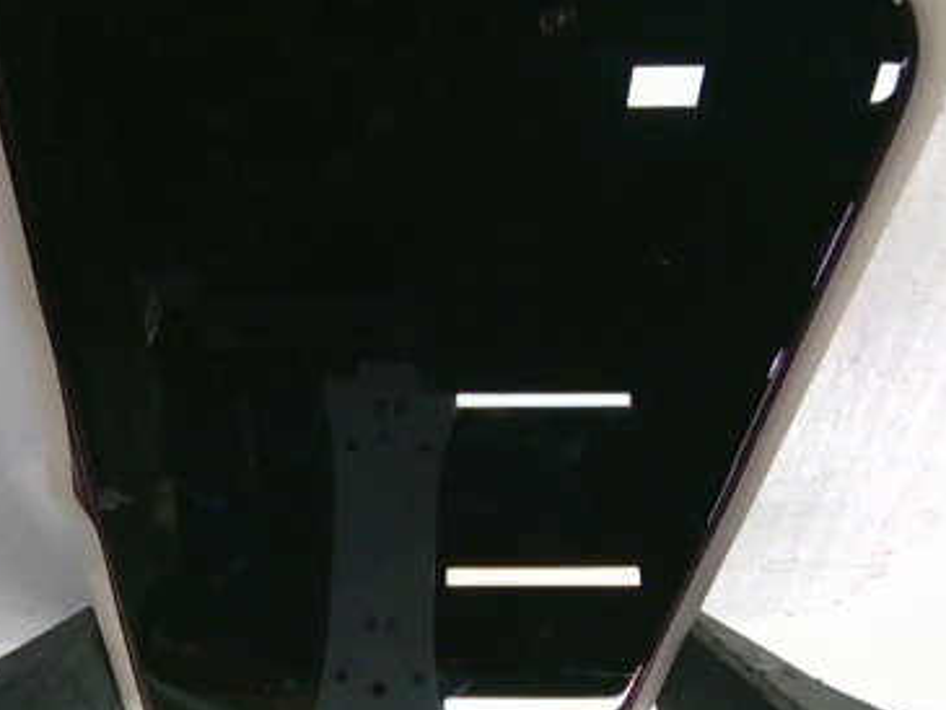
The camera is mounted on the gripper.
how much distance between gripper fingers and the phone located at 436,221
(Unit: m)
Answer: The fingertips are 0.077 m from the phone located at 436,221.
